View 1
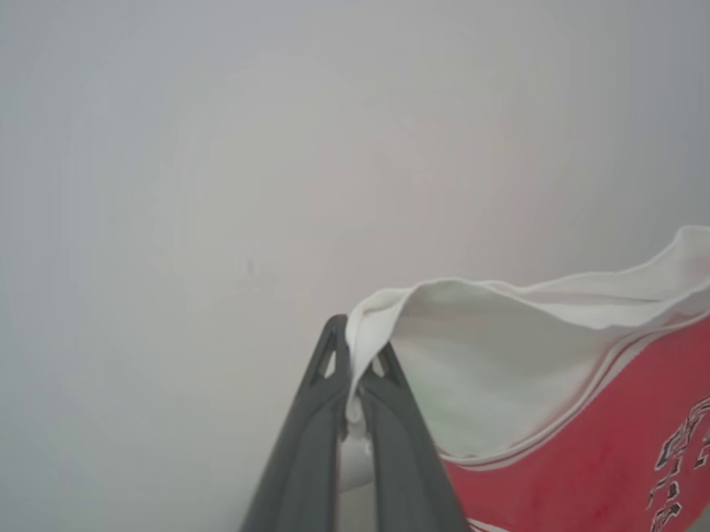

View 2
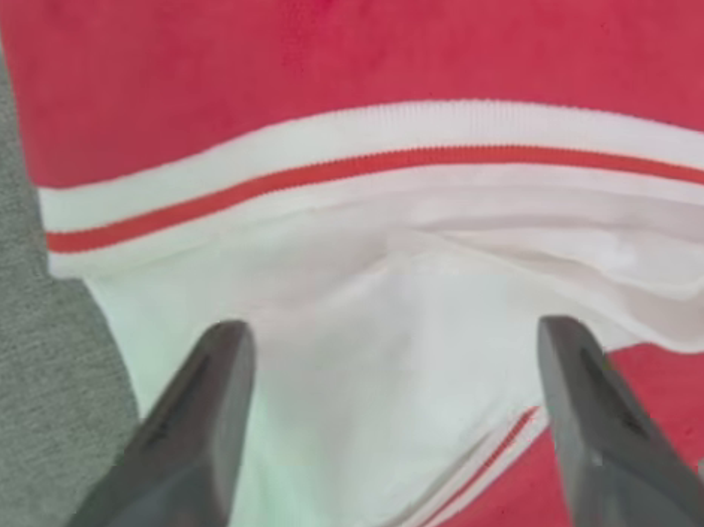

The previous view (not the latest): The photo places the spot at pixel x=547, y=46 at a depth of 322 millimetres.
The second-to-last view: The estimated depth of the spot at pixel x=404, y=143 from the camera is 341 millimetres.
